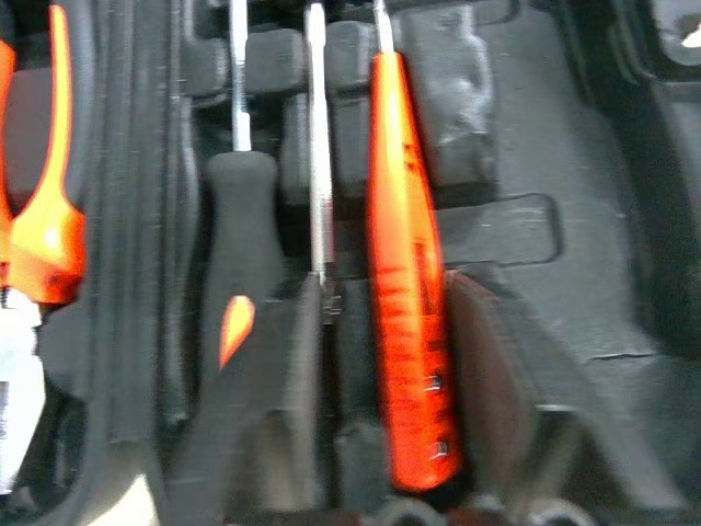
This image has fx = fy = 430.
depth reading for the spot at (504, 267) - 110 mm
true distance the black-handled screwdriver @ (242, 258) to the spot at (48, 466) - 70 mm
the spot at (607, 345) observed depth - 104 mm
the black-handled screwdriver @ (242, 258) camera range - 105 mm
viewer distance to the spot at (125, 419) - 97 mm
